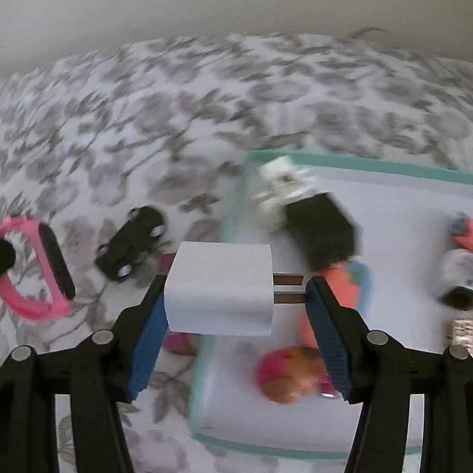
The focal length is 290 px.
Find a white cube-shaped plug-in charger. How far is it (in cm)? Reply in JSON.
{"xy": [219, 286], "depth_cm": 10.9}
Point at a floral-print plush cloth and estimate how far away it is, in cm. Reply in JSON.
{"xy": [87, 138], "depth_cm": 34.2}
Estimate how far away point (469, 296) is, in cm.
16.4
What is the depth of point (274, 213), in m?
0.23
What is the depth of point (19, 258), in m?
0.27
